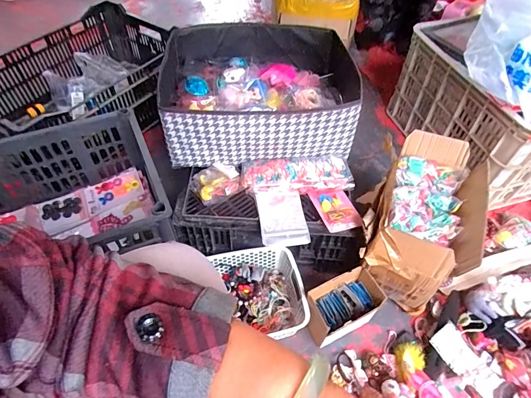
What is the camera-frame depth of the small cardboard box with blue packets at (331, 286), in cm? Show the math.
Edge pixels: (307, 326), (380, 287)
Actual size across the view ≈ 17.5 cm
Apparent size = √((380 − 307)² + (326 − 287)²) = 83 px
Focal length ≈ 350 px
Distance = focal length × actual size / apparent size = 350 × 17.5 / 83 = 73.8 cm
